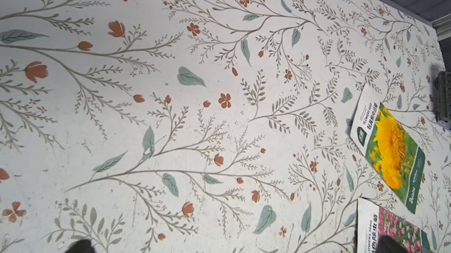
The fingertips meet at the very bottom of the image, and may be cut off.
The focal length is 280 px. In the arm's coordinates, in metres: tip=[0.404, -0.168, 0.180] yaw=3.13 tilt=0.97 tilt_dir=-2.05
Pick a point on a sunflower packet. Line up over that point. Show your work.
Sunflower packet: pixel (385, 144)
Spot straight below the gripper: (119, 226)
Error right in the picture ≈ 0.390 m
Error up in the picture ≈ 0.099 m
Picture right, in the arm's axes = (cos(yaw), sin(yaw)) = (cos(3.13), sin(3.13)) = (-1.000, 0.012)
Picture up, in the arm's axes = (-sin(yaw), cos(yaw)) = (-0.012, -1.000)
Move = error right × picture right + error up × picture up = 0.390 × (-1.000, 0.012) + 0.099 × (-0.012, -1.000) = (-0.391, -0.094) m
Target = tip + move = (0.404, -0.168) + (-0.391, -0.094) = (0.013, -0.262) m
Length of the move = √((-0.391)² + (-0.094)²) = 0.402 m
Lined up to begin with (within 0.02 m)? 0.402 ≥ 0.02, so no
